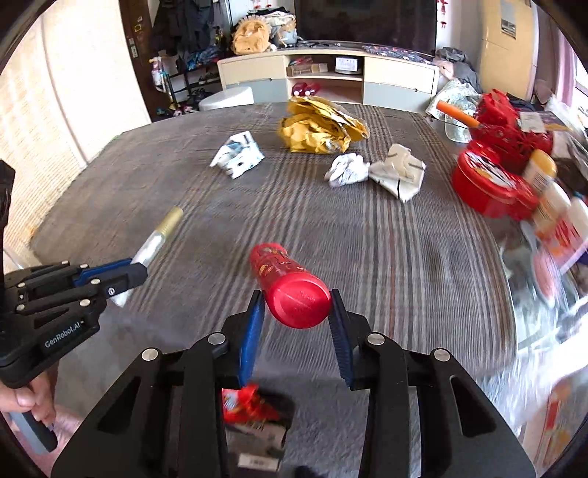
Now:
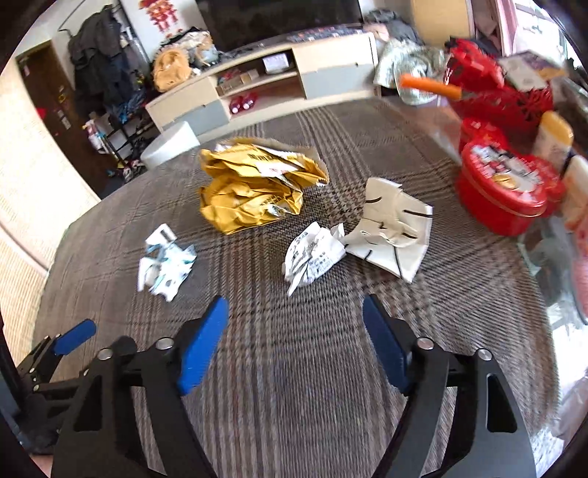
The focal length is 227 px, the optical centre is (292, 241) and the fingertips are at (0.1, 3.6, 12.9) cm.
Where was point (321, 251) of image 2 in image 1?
[353, 168]
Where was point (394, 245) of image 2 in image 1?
[399, 178]
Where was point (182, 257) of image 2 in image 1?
[255, 153]
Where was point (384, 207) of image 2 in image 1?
[397, 160]
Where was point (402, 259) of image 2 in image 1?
[401, 188]
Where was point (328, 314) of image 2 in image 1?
[348, 204]
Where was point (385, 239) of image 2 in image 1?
[393, 171]
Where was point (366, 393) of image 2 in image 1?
[363, 252]
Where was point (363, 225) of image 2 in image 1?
[383, 163]
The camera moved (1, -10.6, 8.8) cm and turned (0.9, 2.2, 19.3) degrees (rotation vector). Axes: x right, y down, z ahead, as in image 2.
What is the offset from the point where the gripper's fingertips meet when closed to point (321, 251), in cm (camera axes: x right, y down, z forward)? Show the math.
In image 1: (353, 168)
Lens distortion: too large to triangulate
Depth by eye ~ 15.7 cm
Right of the camera = (x - centre x) * depth / focal length = (321 - 292) * 15.7 / 227 = 2.0 cm
Down from the camera = (y - centre y) * depth / focal length = (251 - 241) * 15.7 / 227 = 0.7 cm
Offset = (right, down, depth) - fingertips = (2.0, 0.7, 15.7) - (0.1, 3.6, 12.9) = (1.9, -2.9, 2.8) cm
If I closed now, would that point be between the fingertips? no
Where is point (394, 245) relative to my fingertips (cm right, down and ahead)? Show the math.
In image 1: (399, 178)
Lens distortion: too large to triangulate
Depth by eye ~ 14.6 cm
Right of the camera ~ 7.0 cm
Down from the camera ~ 0.2 cm
Offset = (right, down, depth) - fingertips = (7.0, 0.2, 14.6) - (0.1, 3.6, 12.9) = (6.9, -3.4, 1.7) cm
If I closed now, would that point be between the fingertips? no
